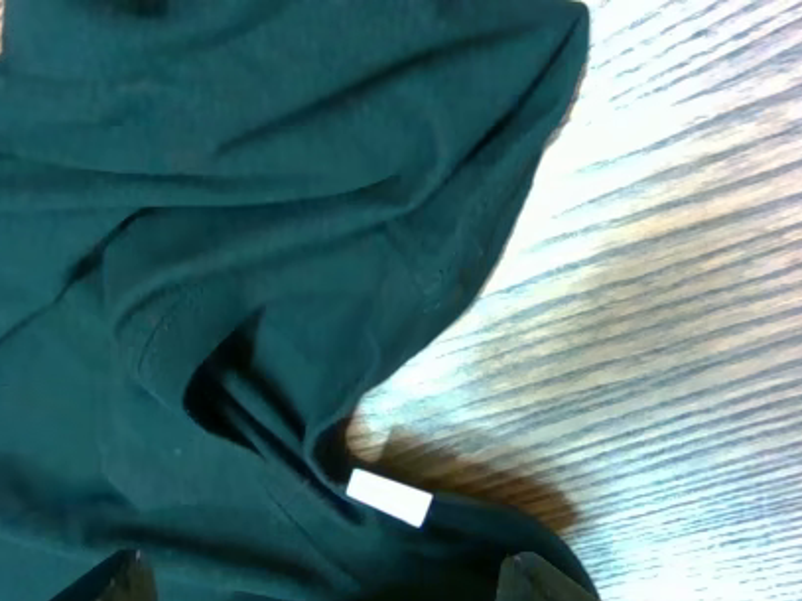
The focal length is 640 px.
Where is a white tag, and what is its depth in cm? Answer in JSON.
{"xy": [397, 499], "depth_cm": 22.3}
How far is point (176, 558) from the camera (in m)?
0.257
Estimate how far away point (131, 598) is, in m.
0.087
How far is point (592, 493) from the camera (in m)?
0.209
